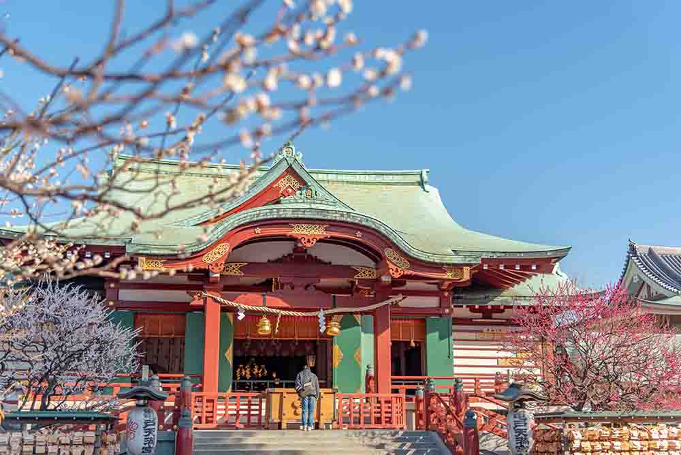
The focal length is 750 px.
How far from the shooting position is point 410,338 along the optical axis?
20.5m

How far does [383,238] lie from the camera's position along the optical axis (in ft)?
56.7

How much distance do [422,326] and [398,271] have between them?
3.63m

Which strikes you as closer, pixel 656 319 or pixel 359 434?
pixel 359 434

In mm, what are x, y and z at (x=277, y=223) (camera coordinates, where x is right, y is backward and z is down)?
(-1419, -16891, -100)

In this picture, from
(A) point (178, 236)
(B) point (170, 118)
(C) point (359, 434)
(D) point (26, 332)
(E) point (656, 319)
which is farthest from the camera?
(E) point (656, 319)

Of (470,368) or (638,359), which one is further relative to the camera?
(470,368)

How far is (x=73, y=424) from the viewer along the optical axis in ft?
40.4

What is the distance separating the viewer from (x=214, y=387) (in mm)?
16641

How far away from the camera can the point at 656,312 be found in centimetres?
2689

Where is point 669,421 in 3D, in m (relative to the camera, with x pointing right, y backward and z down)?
(5.96, -13.61, 3.53)

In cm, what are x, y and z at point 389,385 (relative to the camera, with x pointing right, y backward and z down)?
(114, -1725, 364)

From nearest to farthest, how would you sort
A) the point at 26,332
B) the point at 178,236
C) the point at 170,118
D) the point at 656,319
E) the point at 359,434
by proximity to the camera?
the point at 170,118
the point at 26,332
the point at 359,434
the point at 178,236
the point at 656,319

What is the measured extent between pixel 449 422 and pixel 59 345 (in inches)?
302

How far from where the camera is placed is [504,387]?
19359mm

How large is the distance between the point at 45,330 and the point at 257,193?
642 centimetres

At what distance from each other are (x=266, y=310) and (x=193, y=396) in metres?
2.95

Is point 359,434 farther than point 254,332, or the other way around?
point 254,332

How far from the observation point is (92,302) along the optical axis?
1692 centimetres

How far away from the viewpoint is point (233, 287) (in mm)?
19172

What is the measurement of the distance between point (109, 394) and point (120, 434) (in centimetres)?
394

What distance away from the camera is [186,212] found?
22.6m

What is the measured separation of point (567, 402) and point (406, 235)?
6.53 m
